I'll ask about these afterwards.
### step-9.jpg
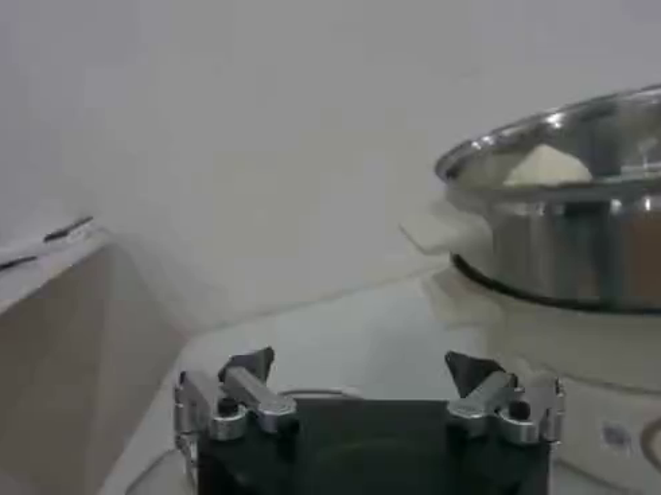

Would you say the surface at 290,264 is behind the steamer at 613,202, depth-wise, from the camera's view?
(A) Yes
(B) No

(A) Yes

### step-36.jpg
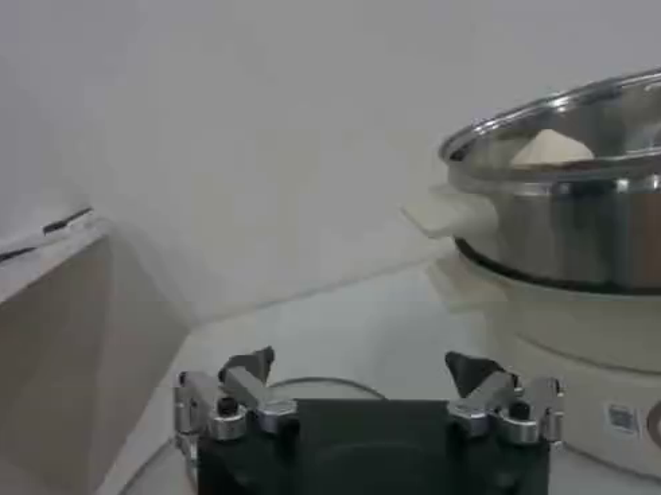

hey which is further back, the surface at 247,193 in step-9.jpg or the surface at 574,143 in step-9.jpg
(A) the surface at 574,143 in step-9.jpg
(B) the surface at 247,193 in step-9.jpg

(B) the surface at 247,193 in step-9.jpg

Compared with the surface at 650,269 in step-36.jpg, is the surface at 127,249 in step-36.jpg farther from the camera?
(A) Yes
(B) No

(A) Yes

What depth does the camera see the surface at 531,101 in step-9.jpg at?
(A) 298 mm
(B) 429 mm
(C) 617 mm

(C) 617 mm

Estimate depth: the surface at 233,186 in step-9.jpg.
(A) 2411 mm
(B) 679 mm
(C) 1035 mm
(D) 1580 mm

(B) 679 mm

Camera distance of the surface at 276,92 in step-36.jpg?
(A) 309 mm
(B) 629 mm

(B) 629 mm

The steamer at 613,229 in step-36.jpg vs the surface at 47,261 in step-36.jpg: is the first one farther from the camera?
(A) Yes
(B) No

(B) No

